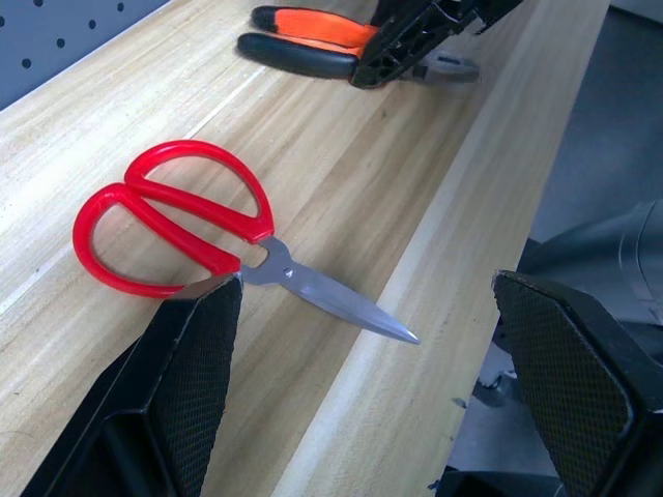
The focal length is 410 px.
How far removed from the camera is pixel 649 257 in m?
0.307

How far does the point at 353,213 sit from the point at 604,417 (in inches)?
6.45

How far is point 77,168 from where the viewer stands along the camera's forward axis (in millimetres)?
218

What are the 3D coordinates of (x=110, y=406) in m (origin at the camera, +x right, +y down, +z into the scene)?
(-0.032, 0.023, 0.059)

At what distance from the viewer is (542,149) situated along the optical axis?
251 mm

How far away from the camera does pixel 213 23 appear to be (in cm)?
29.4

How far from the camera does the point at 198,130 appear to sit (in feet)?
0.783

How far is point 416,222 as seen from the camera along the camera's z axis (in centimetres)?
21.7

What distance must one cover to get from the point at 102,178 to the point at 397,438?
19.4 cm

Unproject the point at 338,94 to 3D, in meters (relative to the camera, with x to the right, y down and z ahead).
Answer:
(0.005, -0.101, 0.263)

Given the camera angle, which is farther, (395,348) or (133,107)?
(133,107)

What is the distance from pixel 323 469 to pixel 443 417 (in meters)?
0.053

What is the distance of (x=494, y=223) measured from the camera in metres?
0.220

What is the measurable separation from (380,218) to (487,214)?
2.36 inches

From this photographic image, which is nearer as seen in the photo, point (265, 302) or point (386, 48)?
point (265, 302)

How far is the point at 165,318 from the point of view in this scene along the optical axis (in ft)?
0.243

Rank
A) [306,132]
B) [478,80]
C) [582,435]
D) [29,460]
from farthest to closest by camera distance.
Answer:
[478,80] → [306,132] → [29,460] → [582,435]

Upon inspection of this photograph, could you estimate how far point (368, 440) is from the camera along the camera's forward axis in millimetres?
161

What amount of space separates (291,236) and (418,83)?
0.483ft

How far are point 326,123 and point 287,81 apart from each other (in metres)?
0.047

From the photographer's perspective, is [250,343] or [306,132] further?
[306,132]

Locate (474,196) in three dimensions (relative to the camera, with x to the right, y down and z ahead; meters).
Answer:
(0.081, -0.031, 0.229)

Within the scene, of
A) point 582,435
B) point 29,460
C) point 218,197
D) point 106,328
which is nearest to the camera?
point 582,435
